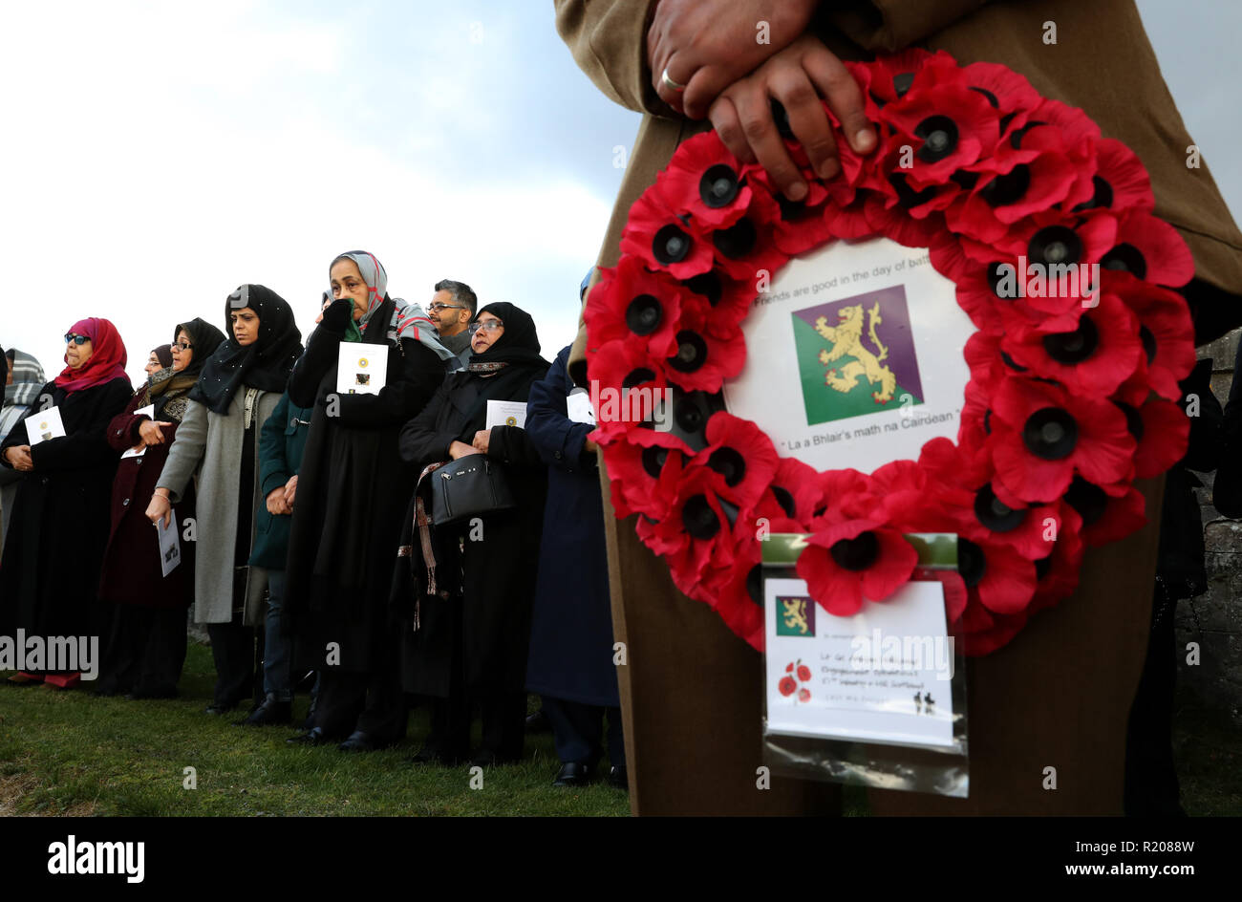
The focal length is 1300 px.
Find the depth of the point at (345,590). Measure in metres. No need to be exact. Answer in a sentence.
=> The z-distance from the camera to the point at (345,590) is 4.8 m.
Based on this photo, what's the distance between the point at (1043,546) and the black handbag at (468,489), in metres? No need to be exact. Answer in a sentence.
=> The distance from the point at (1043,546) to the black handbag at (468,489) is 2.8 m.
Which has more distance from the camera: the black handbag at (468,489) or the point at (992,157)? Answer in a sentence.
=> Looking at the point at (992,157) and the black handbag at (468,489), the one further back is the black handbag at (468,489).
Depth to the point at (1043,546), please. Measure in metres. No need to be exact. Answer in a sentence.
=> Along the camera's viewing axis, the point at (1043,546) is 1.9 m out.
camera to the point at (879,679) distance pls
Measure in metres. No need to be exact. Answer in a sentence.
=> From the look of it, the point at (879,679) is 1.9 m from the camera.
